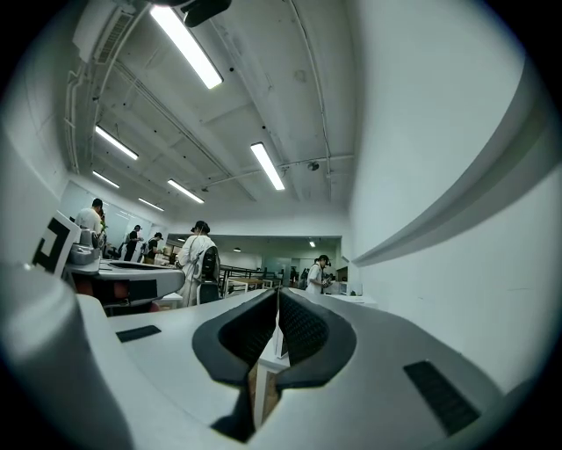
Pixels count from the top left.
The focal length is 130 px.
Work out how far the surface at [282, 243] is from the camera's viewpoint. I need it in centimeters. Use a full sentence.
The range from the camera to the surface at [282, 243] is 520.4 centimeters.

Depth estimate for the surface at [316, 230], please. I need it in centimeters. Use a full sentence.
The surface at [316, 230] lies at roughly 337.0 centimeters from the camera.

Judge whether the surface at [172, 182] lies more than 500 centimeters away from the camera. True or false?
false

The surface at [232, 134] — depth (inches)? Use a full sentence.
Looking through the camera, the surface at [232, 134] is about 86.2 inches away.

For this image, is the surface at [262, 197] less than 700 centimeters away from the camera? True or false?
true

